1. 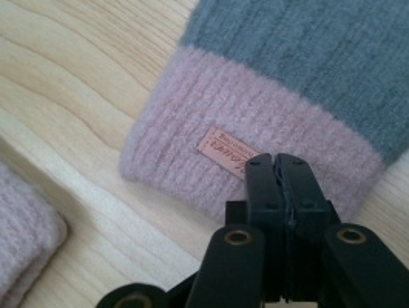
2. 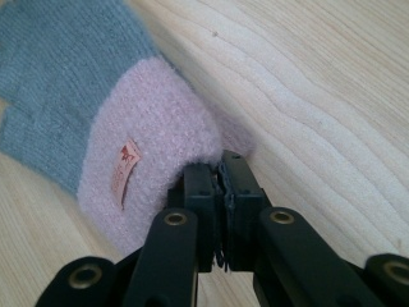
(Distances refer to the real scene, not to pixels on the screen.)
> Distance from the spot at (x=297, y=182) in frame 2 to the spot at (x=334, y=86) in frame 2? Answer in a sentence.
My estimate is 0.065 m.
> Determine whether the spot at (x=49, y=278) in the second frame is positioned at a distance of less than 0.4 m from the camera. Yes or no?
yes
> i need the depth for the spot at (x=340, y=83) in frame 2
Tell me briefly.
Roughly 0.175 m.
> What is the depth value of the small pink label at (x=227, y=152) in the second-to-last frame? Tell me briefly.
0.106 m from the camera.
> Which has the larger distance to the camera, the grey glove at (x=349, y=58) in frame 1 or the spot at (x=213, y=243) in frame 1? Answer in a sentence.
The grey glove at (x=349, y=58) in frame 1 is further away.
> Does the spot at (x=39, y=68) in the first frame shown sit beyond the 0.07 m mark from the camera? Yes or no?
yes
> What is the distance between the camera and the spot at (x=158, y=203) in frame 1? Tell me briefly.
0.132 m.
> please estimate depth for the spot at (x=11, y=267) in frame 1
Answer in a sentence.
The camera is 0.127 m from the spot at (x=11, y=267) in frame 1.
